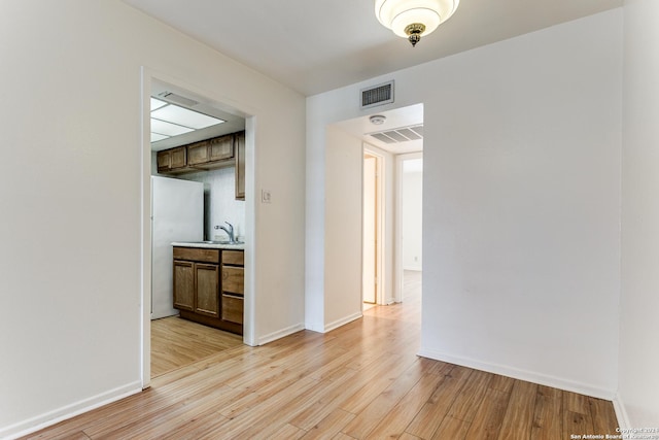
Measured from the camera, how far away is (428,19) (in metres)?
1.68

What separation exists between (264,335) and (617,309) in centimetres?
267

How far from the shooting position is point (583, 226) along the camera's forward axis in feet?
7.19

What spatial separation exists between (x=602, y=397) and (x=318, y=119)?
319 cm

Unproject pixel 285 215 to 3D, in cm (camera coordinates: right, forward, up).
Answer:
(-44, 338, 4)

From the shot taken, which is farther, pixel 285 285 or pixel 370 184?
pixel 370 184

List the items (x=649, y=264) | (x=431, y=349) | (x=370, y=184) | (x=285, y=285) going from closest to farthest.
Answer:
(x=649, y=264) < (x=431, y=349) < (x=285, y=285) < (x=370, y=184)

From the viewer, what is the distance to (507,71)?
8.14ft

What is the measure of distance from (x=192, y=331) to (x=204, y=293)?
15.9 inches

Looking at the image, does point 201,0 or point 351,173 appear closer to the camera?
point 201,0

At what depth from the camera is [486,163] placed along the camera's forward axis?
2.55 metres

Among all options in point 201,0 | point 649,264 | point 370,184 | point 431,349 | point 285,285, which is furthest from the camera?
point 370,184

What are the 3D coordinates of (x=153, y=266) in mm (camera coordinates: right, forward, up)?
(-2074, 3951, -547)

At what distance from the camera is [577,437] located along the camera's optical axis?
172 centimetres

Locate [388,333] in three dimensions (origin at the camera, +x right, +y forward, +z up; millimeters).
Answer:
(610, 3449, -1168)

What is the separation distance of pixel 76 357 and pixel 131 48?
190 centimetres

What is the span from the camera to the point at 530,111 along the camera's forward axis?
2383mm

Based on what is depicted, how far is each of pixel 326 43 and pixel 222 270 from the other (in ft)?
7.72

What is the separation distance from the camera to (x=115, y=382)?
2.06m

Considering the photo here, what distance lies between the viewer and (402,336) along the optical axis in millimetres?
3344

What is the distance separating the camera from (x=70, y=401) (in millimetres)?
1870

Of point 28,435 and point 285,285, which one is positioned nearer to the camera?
point 28,435

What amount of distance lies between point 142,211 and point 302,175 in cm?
173
